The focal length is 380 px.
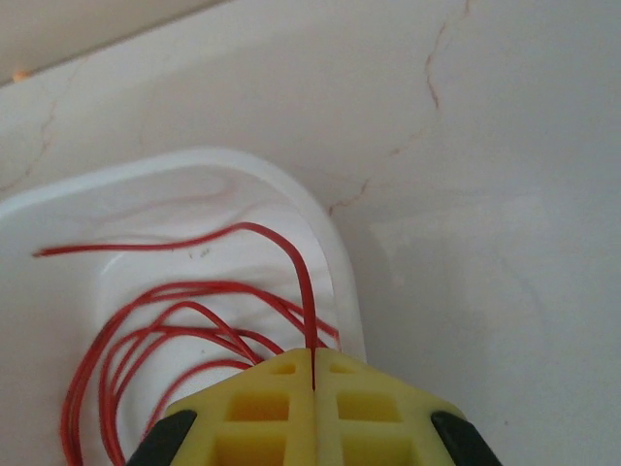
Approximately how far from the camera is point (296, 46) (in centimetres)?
18.2

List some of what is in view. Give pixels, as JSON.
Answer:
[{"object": "red cable", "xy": [195, 311]}]

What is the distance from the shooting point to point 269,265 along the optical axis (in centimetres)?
17.3

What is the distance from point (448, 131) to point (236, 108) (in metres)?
0.101

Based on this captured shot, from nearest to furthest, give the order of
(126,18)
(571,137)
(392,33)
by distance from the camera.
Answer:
(571,137) → (392,33) → (126,18)

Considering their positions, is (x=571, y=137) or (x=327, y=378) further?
(x=571, y=137)

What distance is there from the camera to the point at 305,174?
17.6cm

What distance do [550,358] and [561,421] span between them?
0.075 feet

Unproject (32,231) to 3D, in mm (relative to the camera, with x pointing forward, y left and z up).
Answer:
(152, 111, 1)

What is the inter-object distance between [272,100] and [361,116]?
0.045 m

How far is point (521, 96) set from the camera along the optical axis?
152 millimetres

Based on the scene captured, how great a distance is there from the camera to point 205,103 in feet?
0.636

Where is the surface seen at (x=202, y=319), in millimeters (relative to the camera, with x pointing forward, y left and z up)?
(181, 51, -41)

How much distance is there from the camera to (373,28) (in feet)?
0.564

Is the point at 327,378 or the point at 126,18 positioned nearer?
the point at 327,378

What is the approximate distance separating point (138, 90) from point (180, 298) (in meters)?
0.116

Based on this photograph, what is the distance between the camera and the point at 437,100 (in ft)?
0.530

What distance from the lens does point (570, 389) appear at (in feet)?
0.461
